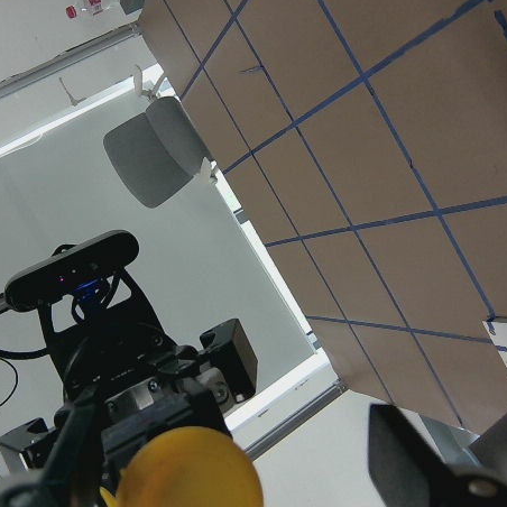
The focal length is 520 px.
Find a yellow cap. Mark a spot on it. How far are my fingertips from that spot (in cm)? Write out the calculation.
Where the fingertips would meet: at (231, 425), depth ≈ 16.0 cm
Yellow cap: at (192, 467), depth ≈ 14.6 cm
Forward = object depth - fingertip depth = 14.6 - 16.0 = -1.4 cm
Right of the fingertips ≈ -1.2 cm
Down from the fingertips ≈ 0.7 cm
Distance = √(forward² + right² + down²) = √((-1.4)² + (-1.2)² + 0.7²) = 2.0 cm
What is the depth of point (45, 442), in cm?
22.7
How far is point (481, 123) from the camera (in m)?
0.66
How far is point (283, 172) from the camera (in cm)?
118.3
